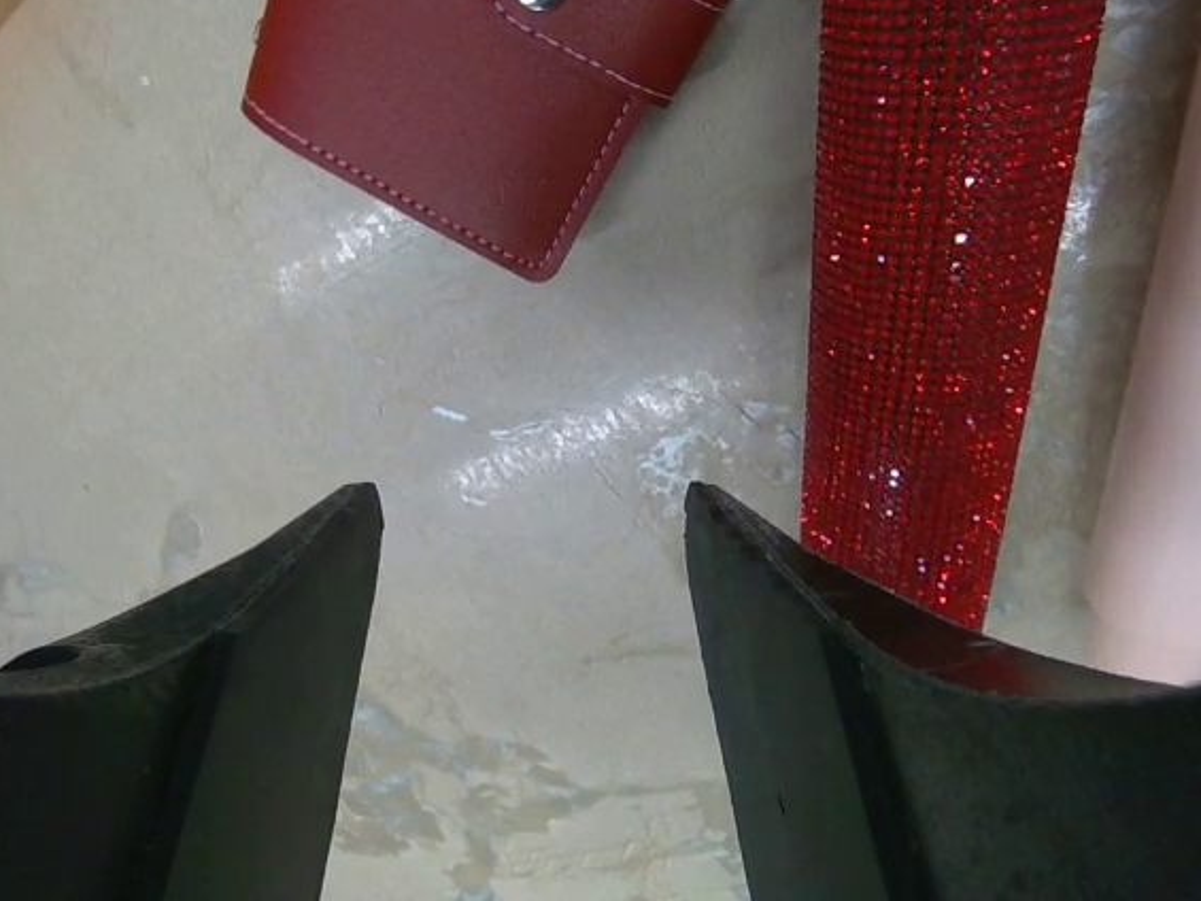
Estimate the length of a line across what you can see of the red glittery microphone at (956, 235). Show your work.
Physical span ≈ 3.7 cm
Edge pixels: (818, 209), (1056, 255)
Span in pixels = √((1056 - 818)² + (255 - 209)²) = 242 px
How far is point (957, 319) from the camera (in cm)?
13.5
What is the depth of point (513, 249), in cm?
17.1
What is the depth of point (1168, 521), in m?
0.150
